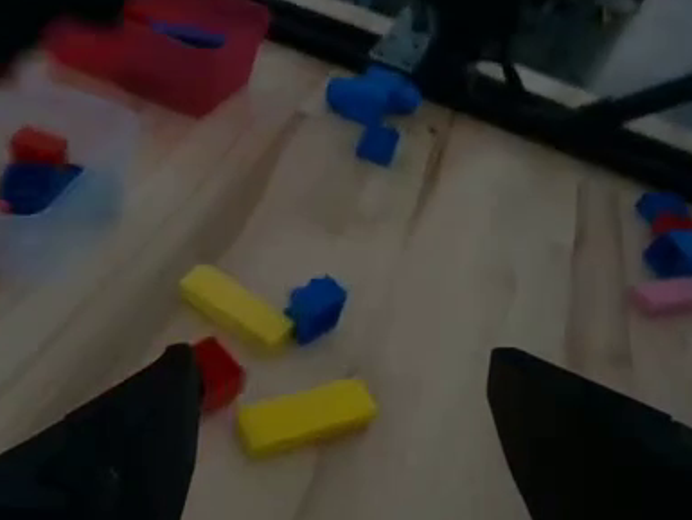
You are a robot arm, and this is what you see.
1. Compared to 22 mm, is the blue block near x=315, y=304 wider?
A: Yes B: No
A
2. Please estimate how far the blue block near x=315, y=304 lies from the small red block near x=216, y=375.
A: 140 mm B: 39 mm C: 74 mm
C
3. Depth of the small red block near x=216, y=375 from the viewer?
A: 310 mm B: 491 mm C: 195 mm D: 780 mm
A
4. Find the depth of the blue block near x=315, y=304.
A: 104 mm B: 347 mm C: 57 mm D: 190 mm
B
